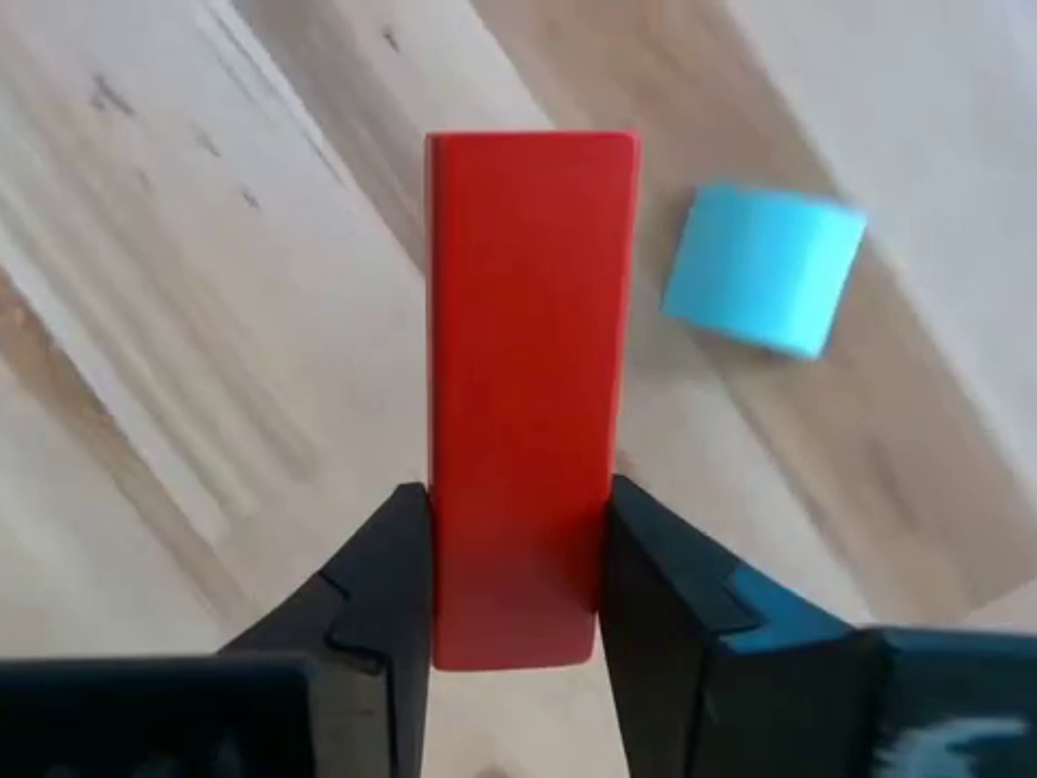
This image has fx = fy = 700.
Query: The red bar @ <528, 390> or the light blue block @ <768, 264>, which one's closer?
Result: The red bar
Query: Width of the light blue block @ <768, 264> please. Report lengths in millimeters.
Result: ~35 millimeters
